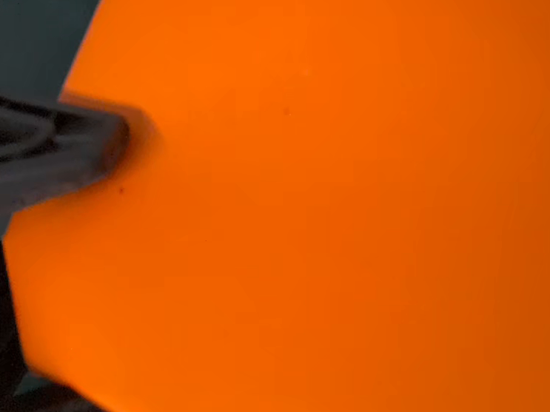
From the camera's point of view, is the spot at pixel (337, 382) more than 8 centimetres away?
no
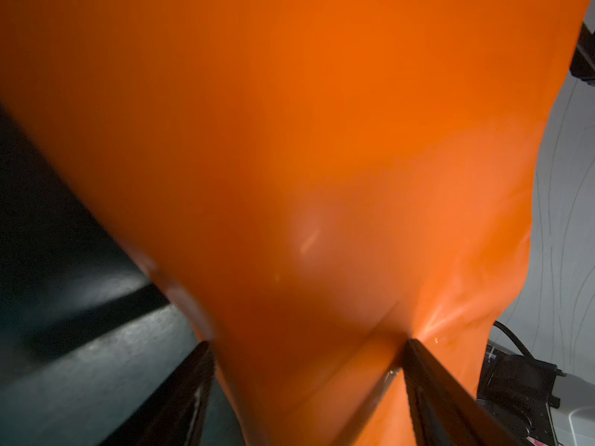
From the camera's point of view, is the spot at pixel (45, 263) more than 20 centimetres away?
no
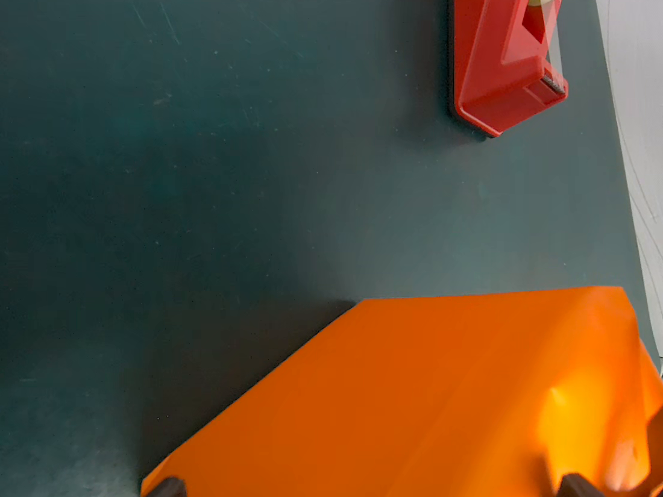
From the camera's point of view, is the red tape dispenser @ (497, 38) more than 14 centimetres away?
yes
